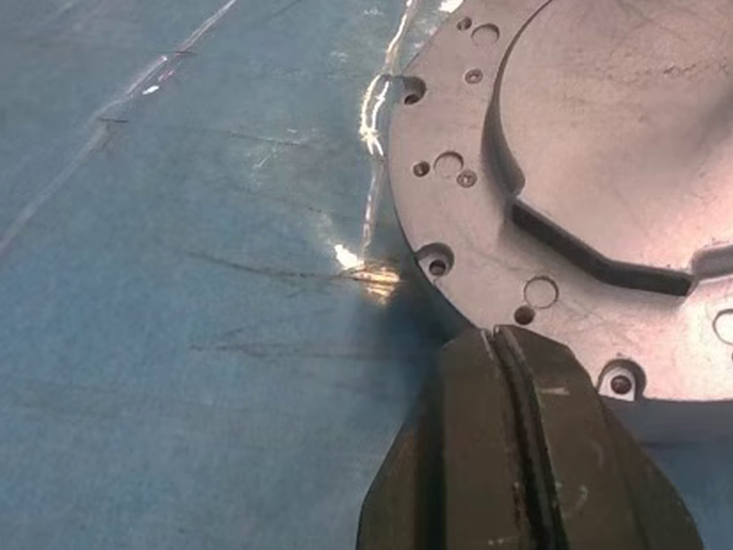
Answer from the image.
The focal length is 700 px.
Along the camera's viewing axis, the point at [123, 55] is 20.9cm out.
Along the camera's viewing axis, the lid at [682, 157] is 10.6cm out.
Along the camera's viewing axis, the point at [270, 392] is 13.0cm out.
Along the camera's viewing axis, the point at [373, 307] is 14.3cm out.
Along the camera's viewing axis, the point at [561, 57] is 11.9cm out.
